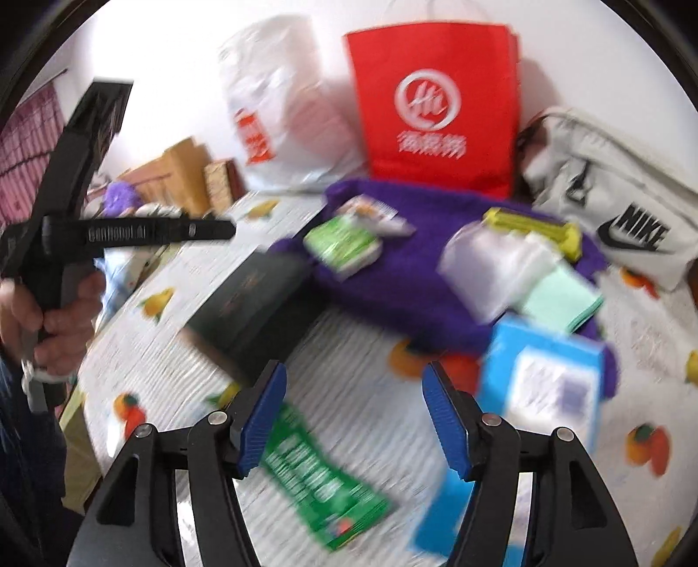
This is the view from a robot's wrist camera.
[request] i need the depth for the green packet @ [323, 484]
Measure in m.
[reply] 0.156 m
[request] Check: the blue box @ [545, 380] nearer than 0.3 m to camera?
[reply] Yes
[request] How far does the camera sit from the surface at [379, 130] (m)?
[reply] 0.347 m
